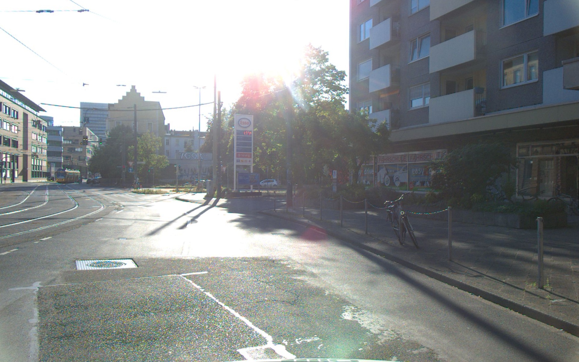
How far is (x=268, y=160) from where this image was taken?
168ft

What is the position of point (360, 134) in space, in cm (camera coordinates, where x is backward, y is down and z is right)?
(-2600, -224, 352)

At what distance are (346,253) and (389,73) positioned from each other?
875 inches

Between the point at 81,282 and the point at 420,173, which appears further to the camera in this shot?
the point at 420,173

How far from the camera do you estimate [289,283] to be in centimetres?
741

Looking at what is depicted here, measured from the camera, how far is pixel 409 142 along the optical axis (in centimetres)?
2933

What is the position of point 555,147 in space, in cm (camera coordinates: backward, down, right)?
(-2036, -121, 1091)

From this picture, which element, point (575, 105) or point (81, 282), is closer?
point (81, 282)

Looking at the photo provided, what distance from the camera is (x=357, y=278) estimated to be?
7.84 m

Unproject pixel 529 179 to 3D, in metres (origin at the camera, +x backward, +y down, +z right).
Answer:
(-22.33, 0.06, 10.79)

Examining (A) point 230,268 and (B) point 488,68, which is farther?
(B) point 488,68

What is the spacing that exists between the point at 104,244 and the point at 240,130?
35143mm

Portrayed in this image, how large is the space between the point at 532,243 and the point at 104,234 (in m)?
10.9

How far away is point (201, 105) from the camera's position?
3976 centimetres

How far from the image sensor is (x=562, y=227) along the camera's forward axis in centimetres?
1466

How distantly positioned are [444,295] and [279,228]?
976 centimetres

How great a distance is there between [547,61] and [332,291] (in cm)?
1834

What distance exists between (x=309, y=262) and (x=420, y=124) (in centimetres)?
2171

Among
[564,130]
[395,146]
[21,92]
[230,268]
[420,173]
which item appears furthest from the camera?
[21,92]

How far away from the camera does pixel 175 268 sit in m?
8.42

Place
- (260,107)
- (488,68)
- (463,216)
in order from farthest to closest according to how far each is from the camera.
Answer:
(260,107), (488,68), (463,216)

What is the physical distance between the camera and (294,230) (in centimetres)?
1558

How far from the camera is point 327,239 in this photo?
13.2 metres
